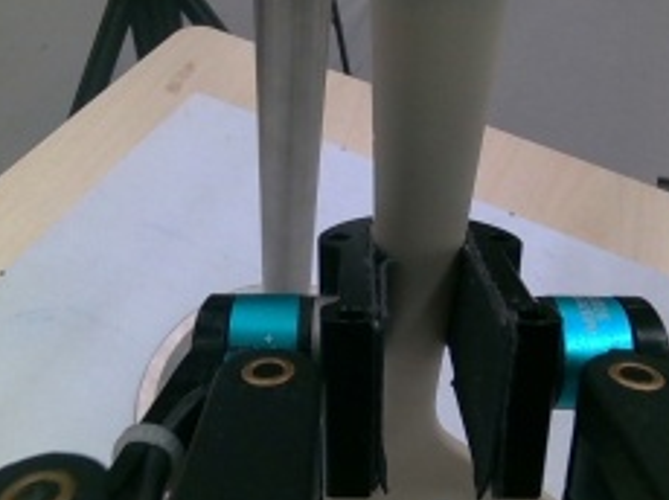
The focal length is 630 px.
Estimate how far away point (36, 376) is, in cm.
32.5
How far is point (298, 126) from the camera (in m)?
0.171
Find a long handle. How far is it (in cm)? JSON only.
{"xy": [286, 164], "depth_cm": 18.2}
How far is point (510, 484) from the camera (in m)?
0.084
